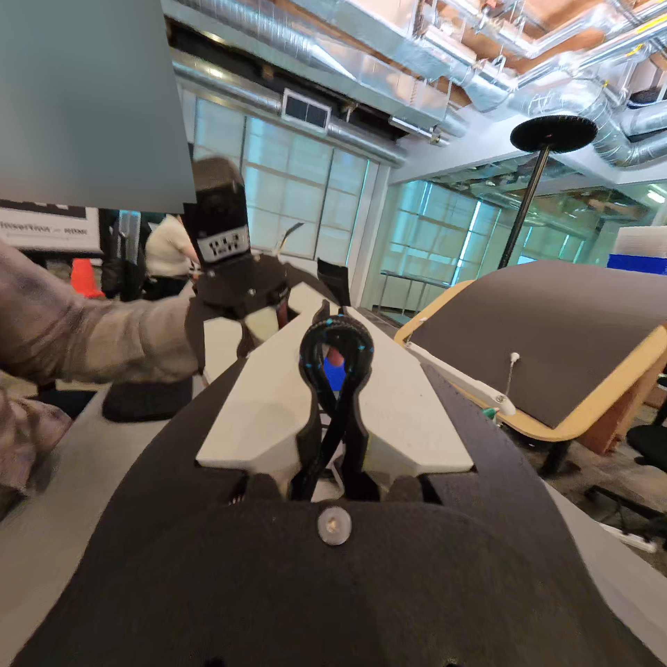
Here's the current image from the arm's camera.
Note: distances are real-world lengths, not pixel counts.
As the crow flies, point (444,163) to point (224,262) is 4.7 m.
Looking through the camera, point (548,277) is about 0.6 m away.
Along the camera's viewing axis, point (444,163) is 3.9 m out.
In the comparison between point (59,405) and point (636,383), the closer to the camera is point (59,405).
